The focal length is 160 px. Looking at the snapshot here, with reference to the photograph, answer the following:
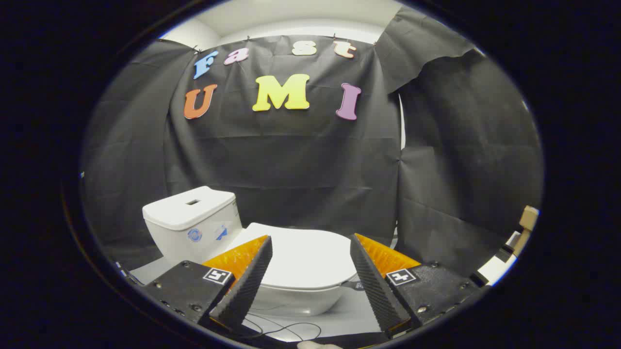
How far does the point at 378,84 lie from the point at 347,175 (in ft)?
2.693

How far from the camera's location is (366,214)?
3.574 ft

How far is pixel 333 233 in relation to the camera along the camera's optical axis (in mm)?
595

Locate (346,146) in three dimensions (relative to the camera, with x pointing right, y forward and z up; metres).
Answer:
(0.217, 1.055, 0.245)

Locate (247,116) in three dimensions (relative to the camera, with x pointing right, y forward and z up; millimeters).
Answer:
(-473, 950, 487)

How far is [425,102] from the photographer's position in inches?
22.59

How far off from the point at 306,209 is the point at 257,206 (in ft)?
1.227

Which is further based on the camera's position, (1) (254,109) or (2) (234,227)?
(1) (254,109)

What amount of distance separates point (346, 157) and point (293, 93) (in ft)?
2.102

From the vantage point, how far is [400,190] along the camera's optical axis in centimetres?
96.3

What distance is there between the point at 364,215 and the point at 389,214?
0.192m

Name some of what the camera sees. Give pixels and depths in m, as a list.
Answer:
- white ceramic cistern [191, 223]: 0.287 m

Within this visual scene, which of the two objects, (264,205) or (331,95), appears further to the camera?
(264,205)

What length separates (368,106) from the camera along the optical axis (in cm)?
95.9

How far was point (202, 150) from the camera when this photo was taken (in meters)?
0.974

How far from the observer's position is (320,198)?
1.143 metres

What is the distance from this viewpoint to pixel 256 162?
104.0 centimetres

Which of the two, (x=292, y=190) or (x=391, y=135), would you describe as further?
(x=292, y=190)
